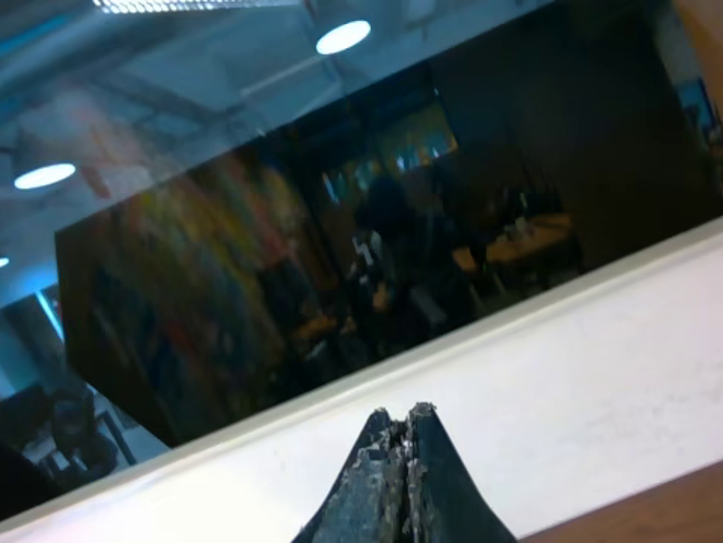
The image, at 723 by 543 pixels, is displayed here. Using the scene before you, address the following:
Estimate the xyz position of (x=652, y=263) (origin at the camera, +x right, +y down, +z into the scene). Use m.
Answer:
(0.481, -0.014, 0.774)

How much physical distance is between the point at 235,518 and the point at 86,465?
1.202 feet

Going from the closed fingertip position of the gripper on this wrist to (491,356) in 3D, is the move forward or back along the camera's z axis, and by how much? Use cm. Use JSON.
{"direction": "forward", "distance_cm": 71.1}

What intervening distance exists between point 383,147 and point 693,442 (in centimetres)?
81.5

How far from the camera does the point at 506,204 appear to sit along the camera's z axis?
1050mm

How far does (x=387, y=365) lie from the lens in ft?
2.711

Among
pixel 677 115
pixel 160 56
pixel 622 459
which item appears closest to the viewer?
pixel 622 459

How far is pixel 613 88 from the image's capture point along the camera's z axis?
1.011 meters

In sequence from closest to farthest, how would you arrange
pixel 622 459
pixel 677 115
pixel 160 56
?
pixel 622 459 → pixel 677 115 → pixel 160 56

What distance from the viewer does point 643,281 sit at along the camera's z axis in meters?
0.775

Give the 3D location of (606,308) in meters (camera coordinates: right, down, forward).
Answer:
(0.406, 0.061, 0.784)

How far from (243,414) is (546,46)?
1021 millimetres

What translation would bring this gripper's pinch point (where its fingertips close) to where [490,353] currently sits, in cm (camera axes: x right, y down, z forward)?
(21.1, 10.3, 71.1)

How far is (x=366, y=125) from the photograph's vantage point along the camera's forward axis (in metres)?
1.081

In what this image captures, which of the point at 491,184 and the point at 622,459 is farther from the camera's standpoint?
the point at 491,184

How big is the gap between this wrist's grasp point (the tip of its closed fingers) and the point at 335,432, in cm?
77.3

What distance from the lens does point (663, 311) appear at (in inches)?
30.61

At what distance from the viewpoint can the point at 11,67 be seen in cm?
191.7

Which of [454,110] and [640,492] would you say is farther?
[454,110]

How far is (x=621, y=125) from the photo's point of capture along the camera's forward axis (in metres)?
1.002

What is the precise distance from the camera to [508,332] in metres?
0.801

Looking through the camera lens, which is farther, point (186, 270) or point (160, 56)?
point (160, 56)

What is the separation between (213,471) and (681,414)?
0.807m

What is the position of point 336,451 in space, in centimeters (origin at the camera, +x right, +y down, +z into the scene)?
(-4.0, 30.5, 83.3)

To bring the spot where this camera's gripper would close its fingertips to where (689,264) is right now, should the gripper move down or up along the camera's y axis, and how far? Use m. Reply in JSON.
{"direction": "up", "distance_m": 0.045}

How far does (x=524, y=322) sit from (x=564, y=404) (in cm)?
16.0

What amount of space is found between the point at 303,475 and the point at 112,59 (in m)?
1.760
